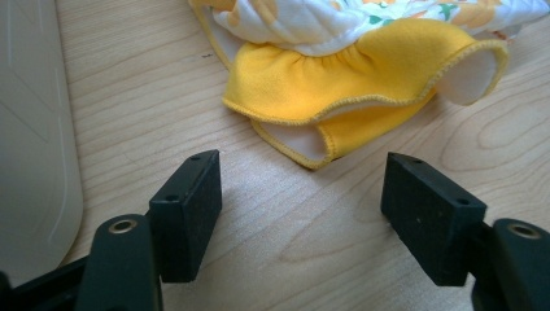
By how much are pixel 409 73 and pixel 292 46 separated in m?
0.047

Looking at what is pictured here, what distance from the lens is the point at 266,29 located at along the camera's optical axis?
0.110 meters

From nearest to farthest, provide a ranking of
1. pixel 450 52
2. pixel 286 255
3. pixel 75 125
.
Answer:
pixel 450 52, pixel 286 255, pixel 75 125

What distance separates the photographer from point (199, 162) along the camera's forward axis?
8.4cm

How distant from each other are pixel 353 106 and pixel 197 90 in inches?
3.02

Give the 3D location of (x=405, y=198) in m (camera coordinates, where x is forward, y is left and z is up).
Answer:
(0.081, -0.037, -0.012)

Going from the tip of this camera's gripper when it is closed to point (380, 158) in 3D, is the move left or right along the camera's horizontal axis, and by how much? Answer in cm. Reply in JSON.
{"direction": "right", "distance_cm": 3.4}

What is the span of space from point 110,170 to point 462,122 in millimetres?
153

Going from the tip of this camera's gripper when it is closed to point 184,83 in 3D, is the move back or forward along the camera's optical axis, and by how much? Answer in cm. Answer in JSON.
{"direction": "forward", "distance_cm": 2.4}

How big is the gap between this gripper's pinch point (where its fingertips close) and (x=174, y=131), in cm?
5.7

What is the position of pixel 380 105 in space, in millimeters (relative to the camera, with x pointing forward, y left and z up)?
(91, -34, 16)

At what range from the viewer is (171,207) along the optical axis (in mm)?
64

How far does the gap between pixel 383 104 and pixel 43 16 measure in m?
0.163

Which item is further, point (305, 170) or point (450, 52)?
point (305, 170)

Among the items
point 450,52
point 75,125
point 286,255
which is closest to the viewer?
point 450,52

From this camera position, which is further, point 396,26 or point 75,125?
point 75,125

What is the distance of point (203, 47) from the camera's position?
15.1 centimetres

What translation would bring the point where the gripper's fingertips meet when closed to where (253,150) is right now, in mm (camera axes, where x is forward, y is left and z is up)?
(5, 19, 9)

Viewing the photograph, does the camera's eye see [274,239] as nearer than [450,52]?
No

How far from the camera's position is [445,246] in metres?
0.066

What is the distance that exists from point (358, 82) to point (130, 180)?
0.096 m

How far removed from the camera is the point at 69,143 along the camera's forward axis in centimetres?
10.8

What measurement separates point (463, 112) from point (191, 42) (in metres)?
0.141

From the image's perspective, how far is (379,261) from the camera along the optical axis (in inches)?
3.84

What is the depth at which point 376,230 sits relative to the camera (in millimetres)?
103

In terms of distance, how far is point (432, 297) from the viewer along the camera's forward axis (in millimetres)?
92

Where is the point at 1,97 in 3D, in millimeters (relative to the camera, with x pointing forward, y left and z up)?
(77, 75, 16)
